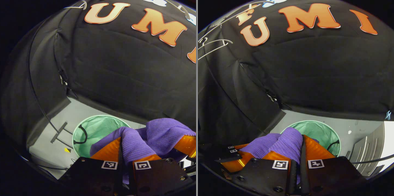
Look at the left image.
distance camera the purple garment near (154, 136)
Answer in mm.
Approx. 110 mm
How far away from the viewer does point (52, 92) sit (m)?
Approx. 0.843 m
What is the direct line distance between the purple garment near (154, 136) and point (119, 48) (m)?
Approx. 0.619 m
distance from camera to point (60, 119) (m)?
Approx. 0.873 m
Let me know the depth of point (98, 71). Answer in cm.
Approx. 70.8 cm
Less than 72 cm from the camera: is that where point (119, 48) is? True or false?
True
